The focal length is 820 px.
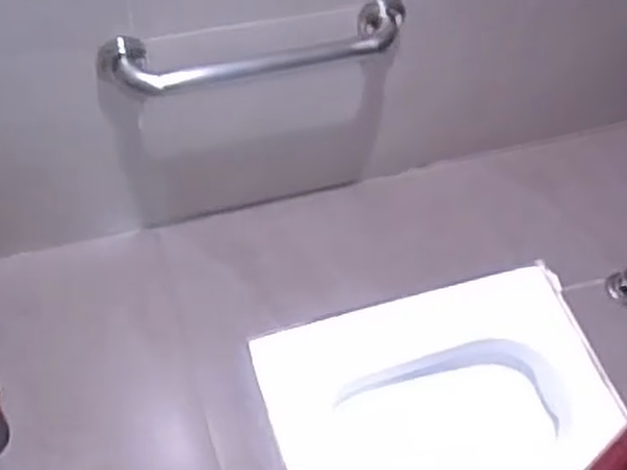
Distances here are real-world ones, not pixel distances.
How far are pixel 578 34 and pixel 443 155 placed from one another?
32.1 cm

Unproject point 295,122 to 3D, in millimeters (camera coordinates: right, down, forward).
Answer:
(-30, -187, 1357)

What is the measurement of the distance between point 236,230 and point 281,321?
0.590 ft

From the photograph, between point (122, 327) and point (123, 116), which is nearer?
point (123, 116)

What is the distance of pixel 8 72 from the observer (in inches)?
44.84

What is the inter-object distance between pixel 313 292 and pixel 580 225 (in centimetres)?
55.4

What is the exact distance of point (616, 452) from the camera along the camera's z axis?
446 millimetres

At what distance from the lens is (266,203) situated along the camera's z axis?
1.426 m

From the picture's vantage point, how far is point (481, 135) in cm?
154.8

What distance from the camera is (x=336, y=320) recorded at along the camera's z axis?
1.325m

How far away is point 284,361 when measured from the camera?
1.285 meters

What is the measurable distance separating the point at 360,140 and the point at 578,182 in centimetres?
46.6

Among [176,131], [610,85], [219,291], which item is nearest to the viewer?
[176,131]

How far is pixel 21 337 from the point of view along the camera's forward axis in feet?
4.101

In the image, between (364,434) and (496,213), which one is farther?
(496,213)

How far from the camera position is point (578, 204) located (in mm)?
1608

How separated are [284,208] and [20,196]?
0.446m

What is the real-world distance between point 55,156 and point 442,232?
72.1 centimetres

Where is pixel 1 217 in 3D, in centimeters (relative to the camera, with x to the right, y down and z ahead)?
(-47.7, -2.6, 123.1)

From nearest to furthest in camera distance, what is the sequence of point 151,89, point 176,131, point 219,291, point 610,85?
point 151,89 < point 176,131 < point 219,291 < point 610,85

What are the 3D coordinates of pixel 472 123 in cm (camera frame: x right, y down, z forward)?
(29.3, -20.6, 153.1)

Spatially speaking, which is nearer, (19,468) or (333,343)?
(19,468)

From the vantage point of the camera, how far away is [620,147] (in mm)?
1602
